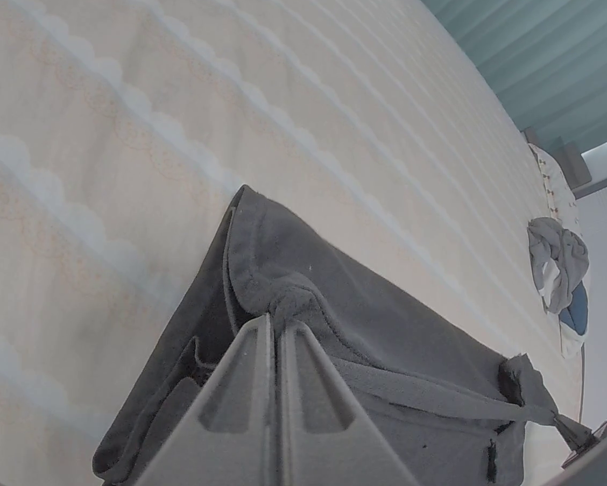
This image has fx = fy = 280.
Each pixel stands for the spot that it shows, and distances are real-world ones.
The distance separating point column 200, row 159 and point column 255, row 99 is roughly 3.0 in.
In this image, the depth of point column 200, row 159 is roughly 6.4 in.
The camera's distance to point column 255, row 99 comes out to 7.9 in.
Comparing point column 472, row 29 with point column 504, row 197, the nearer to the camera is point column 504, row 197.
